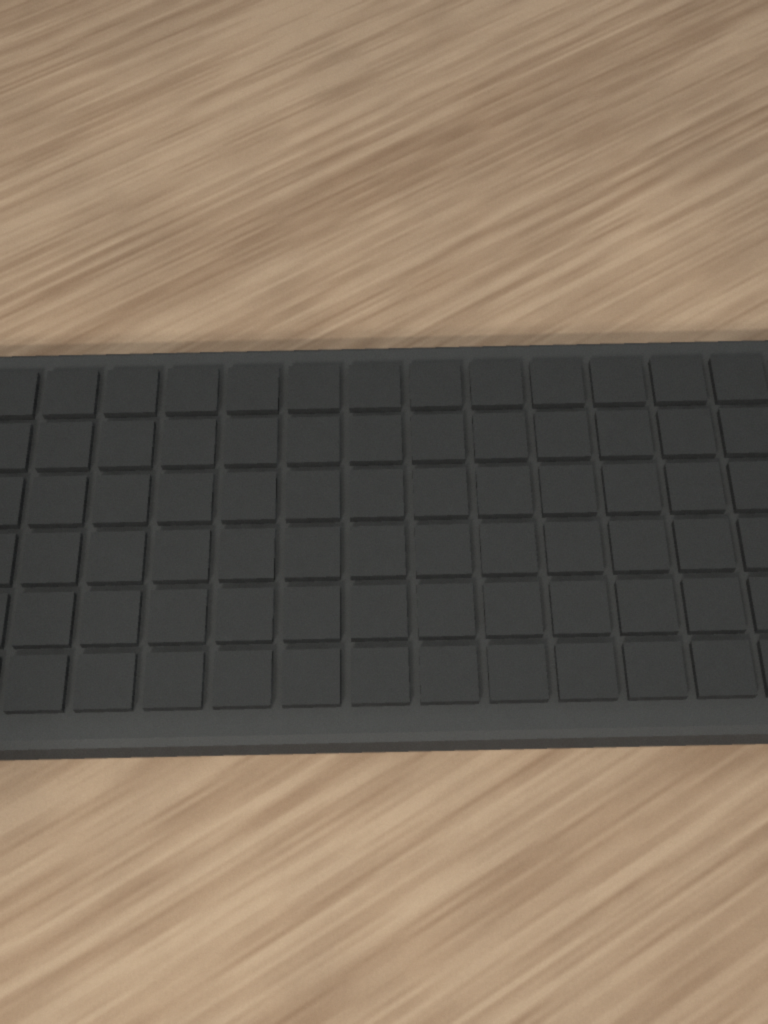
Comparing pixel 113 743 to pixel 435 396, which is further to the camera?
pixel 435 396

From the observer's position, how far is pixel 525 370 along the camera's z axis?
378 millimetres

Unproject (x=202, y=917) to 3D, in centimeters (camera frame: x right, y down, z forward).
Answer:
(-4.8, 10.8, 31.7)

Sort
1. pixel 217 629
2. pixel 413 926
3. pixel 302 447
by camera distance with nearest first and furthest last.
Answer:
pixel 413 926, pixel 217 629, pixel 302 447

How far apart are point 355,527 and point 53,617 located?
0.090 meters

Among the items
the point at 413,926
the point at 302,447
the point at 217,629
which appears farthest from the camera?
the point at 302,447

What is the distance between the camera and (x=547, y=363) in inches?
14.80

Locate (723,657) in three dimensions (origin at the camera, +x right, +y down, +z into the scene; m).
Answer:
(0.094, 0.040, 0.331)

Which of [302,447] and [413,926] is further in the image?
[302,447]

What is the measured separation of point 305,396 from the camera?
14.61 inches

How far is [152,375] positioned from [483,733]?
0.152 m

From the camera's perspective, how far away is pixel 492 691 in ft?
1.072

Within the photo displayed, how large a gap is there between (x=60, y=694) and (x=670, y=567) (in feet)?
0.579

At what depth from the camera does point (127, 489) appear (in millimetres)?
357

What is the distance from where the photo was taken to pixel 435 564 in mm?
344

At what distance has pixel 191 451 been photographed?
14.27 inches

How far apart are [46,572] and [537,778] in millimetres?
152

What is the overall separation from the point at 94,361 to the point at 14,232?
0.253 ft

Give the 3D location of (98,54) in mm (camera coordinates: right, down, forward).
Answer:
(-111, -178, 464)

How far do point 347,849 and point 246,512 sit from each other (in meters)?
0.101

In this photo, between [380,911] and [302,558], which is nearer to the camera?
[380,911]

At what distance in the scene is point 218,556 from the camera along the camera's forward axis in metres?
0.349

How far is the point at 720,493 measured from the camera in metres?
0.354
